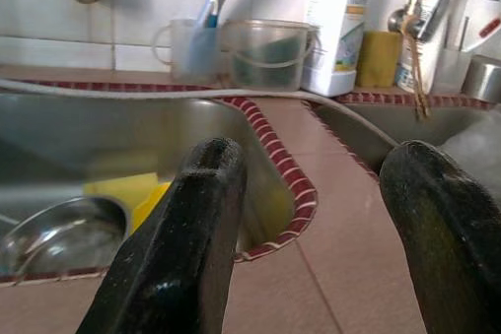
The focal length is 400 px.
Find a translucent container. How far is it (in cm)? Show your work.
Pixel: (267, 50)
Opposite edges: (229, 53), (305, 57)
Size in pixels = √((305 − 229)² + (57 − 53)²) = 76 px
Real size ≈ 9.9 cm
Depth = focal length × real size ÷ size in pixels = 400 × 9.9 ÷ 76 = 52.1 cm
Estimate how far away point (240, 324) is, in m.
0.191
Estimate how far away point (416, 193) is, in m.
0.084
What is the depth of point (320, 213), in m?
0.290
